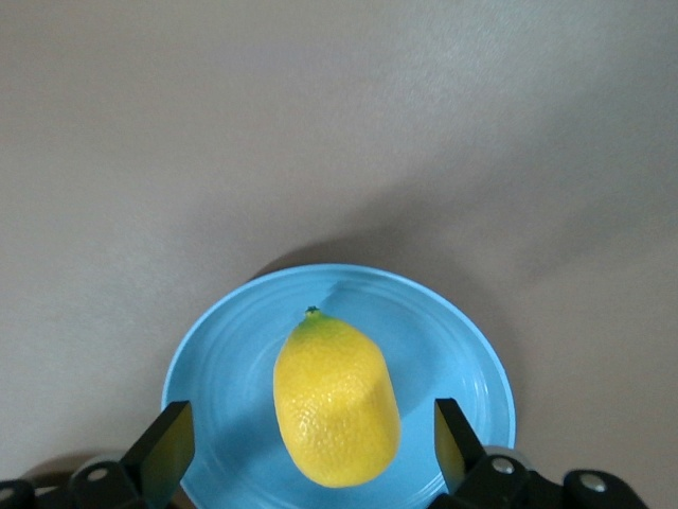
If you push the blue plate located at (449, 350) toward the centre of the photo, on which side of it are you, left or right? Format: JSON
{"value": "right"}

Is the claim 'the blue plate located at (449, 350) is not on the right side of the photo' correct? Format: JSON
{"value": "no"}

